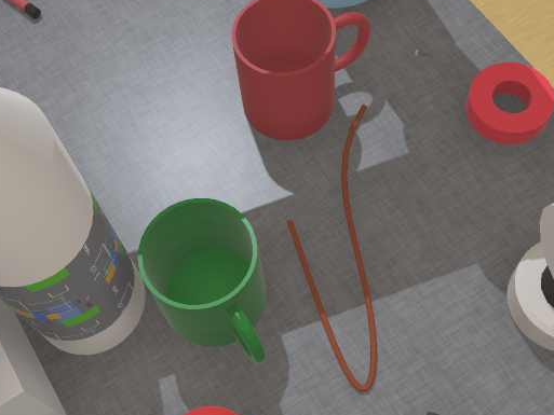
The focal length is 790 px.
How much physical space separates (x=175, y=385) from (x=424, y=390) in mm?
184

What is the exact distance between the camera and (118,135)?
682 mm

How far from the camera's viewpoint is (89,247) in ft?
1.563

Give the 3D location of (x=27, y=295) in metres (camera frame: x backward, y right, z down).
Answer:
(-0.473, -0.151, 0.054)

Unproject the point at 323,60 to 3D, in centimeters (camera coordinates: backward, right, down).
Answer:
(-59.1, 3.5, -11.0)

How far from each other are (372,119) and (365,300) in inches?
6.46

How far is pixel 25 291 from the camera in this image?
46.7 cm

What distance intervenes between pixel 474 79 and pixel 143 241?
315mm

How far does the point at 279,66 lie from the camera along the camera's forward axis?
0.699 metres

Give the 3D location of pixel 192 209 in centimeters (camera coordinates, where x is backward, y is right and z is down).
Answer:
(-55.7, -6.0, 0.2)

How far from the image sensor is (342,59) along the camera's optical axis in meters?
0.669

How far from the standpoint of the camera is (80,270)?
0.479 metres

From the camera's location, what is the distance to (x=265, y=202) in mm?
647

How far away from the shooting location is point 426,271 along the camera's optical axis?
0.614 m

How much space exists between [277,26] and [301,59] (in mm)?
49

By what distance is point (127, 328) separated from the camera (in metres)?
0.594
